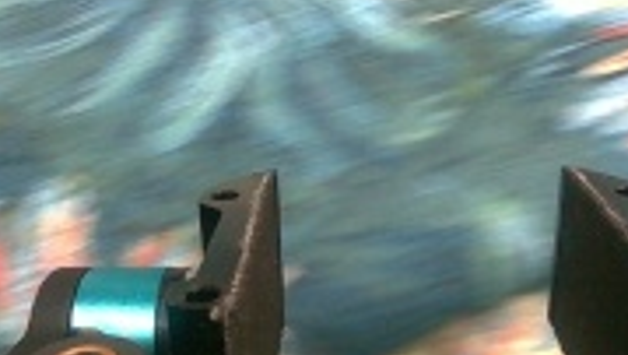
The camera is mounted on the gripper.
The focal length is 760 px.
(1) Looking at this photo, what's the depth of the point at (531, 79) in mm?
Solution: 173
(2) depth of the point at (538, 72)
Give it in mm.
Solution: 173
(3) For this image, determine the depth of the point at (19, 121). Give it in mm.
Solution: 175
(4) What's the depth of the point at (29, 202) in this frame in mm?
Solution: 163
(5) Can you tell how far the point at (443, 75) is from the camera in mm?
Solution: 172
(6) Depth of the point at (177, 226) from the viewer in mm?
Solution: 157
(7) What depth does the camera see the point at (443, 321) at in mm?
Solution: 143
